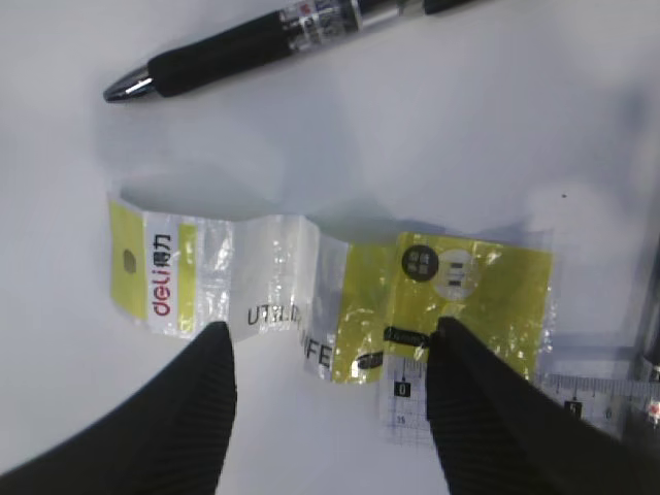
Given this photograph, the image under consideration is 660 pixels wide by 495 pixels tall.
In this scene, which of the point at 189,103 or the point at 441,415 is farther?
the point at 189,103

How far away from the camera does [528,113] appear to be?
0.144m

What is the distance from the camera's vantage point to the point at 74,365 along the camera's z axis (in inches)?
6.92

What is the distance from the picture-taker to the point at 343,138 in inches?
5.91

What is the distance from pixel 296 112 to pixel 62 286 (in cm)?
9.7

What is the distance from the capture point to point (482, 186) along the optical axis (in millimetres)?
150

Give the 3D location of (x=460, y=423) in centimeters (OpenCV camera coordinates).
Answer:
(2.4, 3.7, 9.6)

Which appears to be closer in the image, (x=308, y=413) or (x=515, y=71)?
(x=515, y=71)

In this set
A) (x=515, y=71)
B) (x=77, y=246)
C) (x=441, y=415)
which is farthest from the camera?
(x=77, y=246)

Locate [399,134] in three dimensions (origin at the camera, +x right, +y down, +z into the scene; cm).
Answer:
(2.0, -2.7, 14.9)

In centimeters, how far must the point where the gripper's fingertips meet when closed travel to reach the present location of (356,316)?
1.6

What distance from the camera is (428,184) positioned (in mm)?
151

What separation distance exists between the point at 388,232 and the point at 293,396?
0.065 metres

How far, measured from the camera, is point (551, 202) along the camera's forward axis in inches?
5.88

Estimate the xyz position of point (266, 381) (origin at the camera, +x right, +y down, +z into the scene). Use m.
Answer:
(-0.022, 0.051, 0.170)

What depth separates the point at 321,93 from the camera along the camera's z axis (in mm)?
148

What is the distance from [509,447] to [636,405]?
0.338ft

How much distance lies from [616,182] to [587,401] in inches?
2.58

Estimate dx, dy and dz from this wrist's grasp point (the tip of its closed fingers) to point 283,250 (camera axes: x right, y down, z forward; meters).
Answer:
(-0.014, -0.019, 0.035)

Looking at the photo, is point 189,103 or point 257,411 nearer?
point 189,103

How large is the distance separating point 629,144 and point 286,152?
9.8 centimetres

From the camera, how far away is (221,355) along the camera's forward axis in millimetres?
105

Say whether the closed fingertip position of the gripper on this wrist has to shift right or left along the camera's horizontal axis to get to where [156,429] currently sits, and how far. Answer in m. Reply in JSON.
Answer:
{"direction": "left", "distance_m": 0.024}

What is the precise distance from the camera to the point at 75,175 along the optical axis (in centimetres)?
16.0

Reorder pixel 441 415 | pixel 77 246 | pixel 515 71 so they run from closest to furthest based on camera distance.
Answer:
1. pixel 441 415
2. pixel 515 71
3. pixel 77 246

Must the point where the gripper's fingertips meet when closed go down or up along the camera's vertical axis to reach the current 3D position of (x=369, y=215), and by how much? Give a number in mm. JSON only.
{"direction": "up", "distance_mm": 29}

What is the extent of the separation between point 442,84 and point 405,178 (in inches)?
1.13
